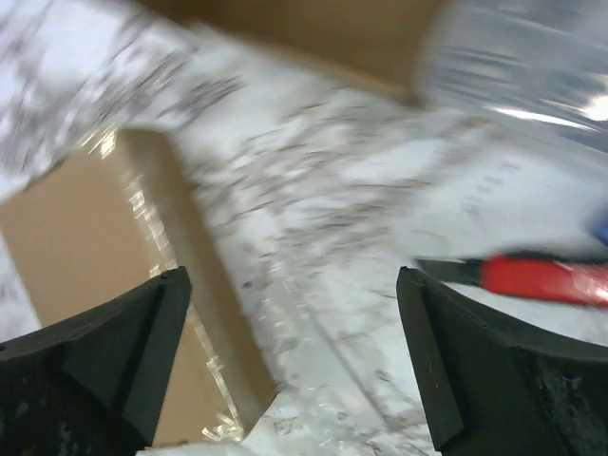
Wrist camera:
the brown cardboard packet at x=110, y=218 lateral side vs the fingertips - left
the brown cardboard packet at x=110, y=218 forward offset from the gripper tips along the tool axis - 12cm
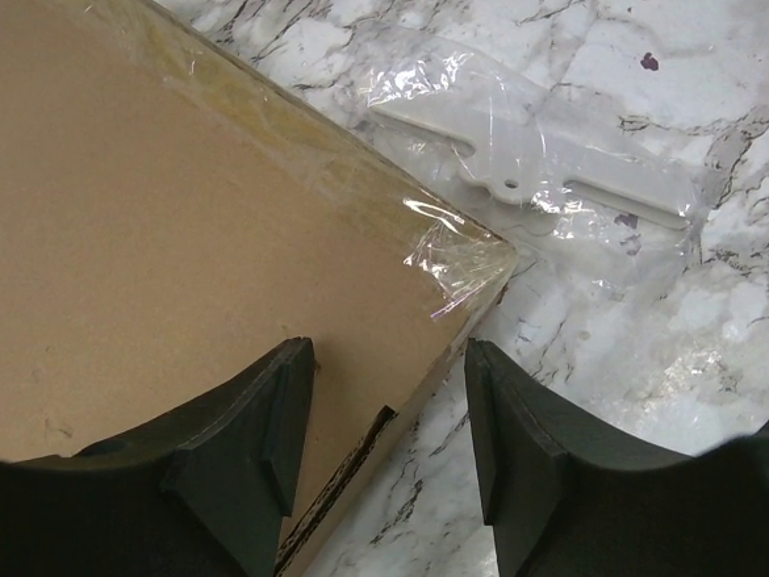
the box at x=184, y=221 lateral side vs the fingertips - left
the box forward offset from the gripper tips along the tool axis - 5cm
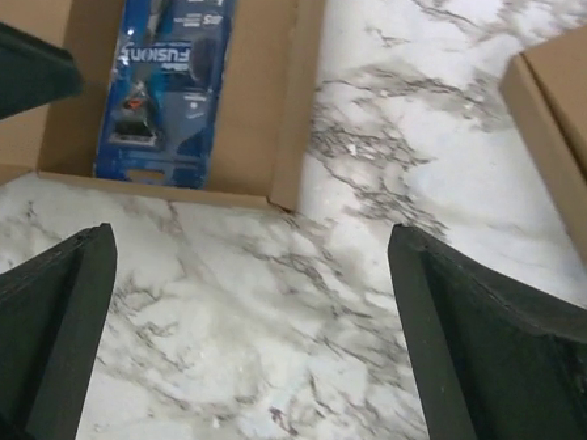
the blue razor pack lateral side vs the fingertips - left
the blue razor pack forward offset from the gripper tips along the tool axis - 24cm
